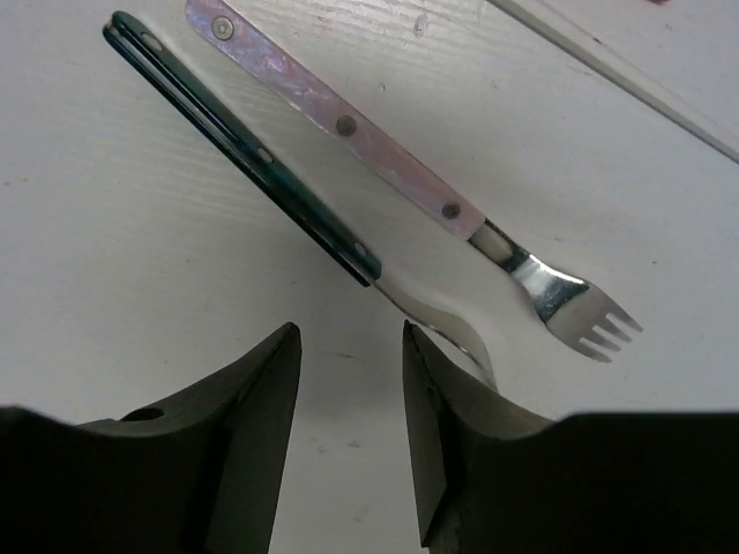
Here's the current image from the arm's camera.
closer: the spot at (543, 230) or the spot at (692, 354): The spot at (543, 230)
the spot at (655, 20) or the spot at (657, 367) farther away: The spot at (657, 367)
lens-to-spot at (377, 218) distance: 170 millimeters
